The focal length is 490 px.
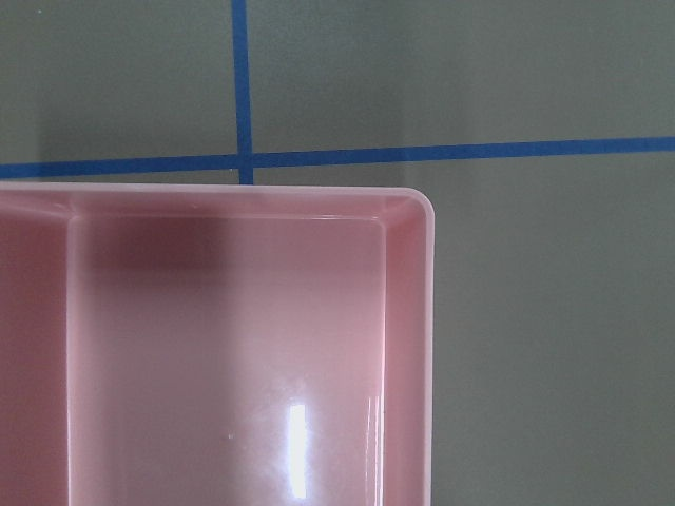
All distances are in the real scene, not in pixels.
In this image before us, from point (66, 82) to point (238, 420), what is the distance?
266 millimetres

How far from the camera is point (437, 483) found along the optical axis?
353mm

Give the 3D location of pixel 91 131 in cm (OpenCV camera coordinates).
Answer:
(-17.3, -8.4, 34.1)

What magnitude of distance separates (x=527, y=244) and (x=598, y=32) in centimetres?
15.9

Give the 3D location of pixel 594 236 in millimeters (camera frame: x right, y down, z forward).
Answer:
(184, -11, 351)

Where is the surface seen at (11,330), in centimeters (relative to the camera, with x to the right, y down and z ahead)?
(-19.3, 4.7, 28.6)

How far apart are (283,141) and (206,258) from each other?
9.9cm

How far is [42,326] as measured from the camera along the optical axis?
316 mm

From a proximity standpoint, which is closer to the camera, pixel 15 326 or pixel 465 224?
pixel 15 326

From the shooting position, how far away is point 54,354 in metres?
0.328

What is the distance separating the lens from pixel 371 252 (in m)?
0.345

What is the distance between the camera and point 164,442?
0.345 meters

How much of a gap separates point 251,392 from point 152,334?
81mm

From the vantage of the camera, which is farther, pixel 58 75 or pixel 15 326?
pixel 58 75

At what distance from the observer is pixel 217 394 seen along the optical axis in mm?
345

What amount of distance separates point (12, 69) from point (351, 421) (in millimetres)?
344

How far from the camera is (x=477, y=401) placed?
13.87 inches

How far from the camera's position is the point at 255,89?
0.343m

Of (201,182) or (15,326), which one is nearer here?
(15,326)

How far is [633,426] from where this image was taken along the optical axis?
356 millimetres

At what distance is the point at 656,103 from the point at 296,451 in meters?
0.359
